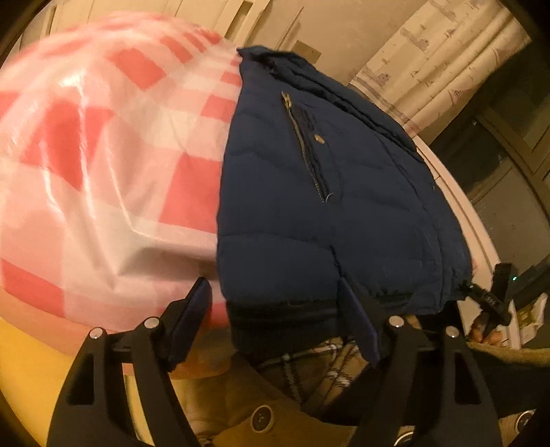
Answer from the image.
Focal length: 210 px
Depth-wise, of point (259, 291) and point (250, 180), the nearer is point (259, 291).
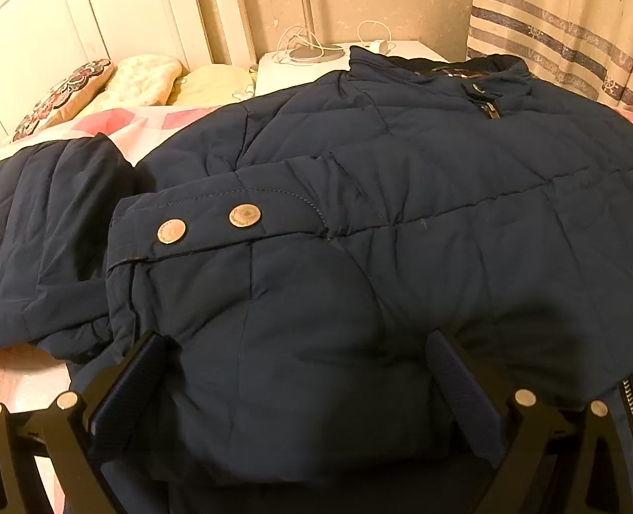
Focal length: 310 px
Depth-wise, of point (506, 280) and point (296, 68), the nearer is point (506, 280).
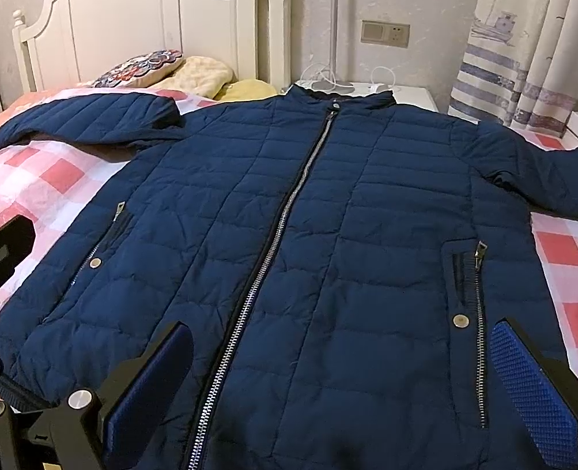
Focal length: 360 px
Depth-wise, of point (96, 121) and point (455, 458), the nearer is point (455, 458).
